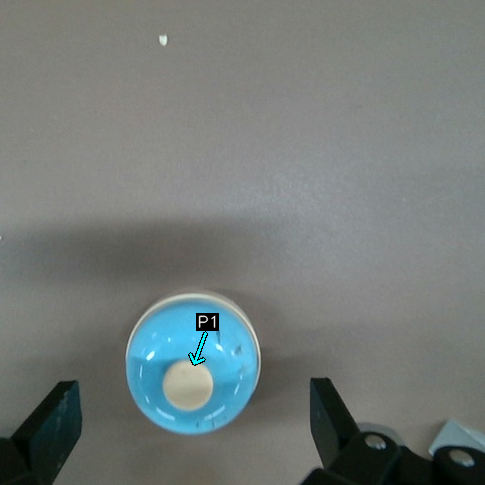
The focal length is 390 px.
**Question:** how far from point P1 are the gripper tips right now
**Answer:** 12 mm

